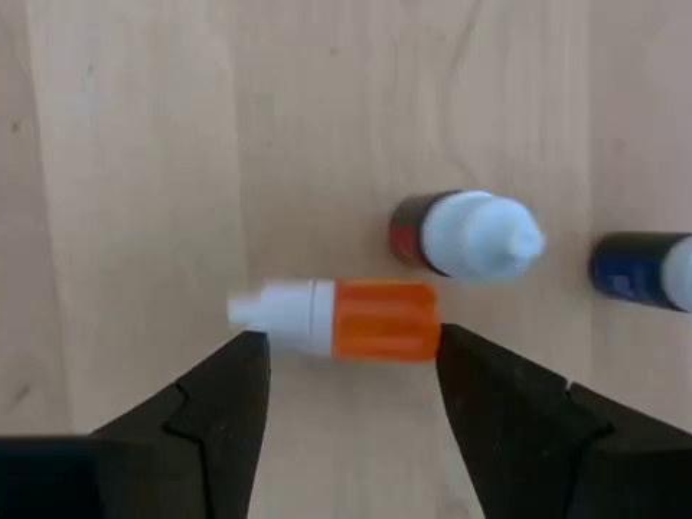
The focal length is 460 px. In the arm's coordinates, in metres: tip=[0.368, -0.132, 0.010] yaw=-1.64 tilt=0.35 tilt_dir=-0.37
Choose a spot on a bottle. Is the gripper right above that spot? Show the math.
Bottle: at (353, 317)
Going straight down, the gripper lands at: (355, 341)
Error right in the image: about -0.004 m
Error up in the image: about 0.008 m
Image right, in the arm's axes = (cos(yaw), sin(yaw)) = (cos(-1.64), sin(-1.64)) = (-0.069, -0.998)
Image up, in the arm's axes = (-sin(yaw), cos(yaw)) = (0.998, -0.069)
Move = error right * image right + error up * image up = -0.004 * (-0.069, -0.998) + 0.008 * (0.998, -0.069) = (0.008, 0.003) m
Target = tip + move = (0.368, -0.132) + (0.008, 0.003) = (0.376, -0.129) m
Distance to move = sqrt(0.008^2 + 0.003^2) = 0.009 m
Lined up (within 0.02 m)? 0.009 < 0.02, so yes
